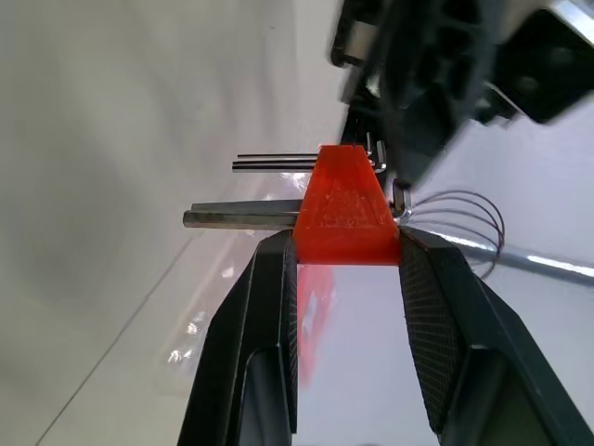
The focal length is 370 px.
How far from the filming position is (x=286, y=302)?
0.068 meters

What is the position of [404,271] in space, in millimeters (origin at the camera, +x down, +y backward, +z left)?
(12, -88, -27)

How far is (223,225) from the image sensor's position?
11.4 centimetres

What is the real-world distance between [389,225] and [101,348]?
0.766 feet

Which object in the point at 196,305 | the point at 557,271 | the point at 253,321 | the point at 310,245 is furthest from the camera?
the point at 557,271

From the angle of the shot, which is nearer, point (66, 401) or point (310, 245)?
point (310, 245)

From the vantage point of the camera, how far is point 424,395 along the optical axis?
0.241ft

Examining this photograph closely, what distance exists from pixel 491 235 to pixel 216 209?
78.7cm

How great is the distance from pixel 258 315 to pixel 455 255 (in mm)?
41

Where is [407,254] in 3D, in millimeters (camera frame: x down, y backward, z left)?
(7, -86, -27)

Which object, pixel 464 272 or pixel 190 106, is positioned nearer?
pixel 464 272

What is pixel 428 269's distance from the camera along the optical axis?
72 millimetres

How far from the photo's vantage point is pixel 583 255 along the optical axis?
71.7 cm

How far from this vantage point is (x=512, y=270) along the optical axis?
72.5 cm

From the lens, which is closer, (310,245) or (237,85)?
(310,245)

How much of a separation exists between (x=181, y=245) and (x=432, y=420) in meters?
0.270

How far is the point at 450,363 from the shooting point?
0.202 ft

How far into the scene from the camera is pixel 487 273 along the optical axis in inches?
28.82

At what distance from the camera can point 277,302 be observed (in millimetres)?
66

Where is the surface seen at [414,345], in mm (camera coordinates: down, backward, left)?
(26, -79, -26)

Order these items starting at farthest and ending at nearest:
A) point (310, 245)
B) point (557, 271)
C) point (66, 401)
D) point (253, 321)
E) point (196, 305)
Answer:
point (557, 271), point (196, 305), point (66, 401), point (310, 245), point (253, 321)
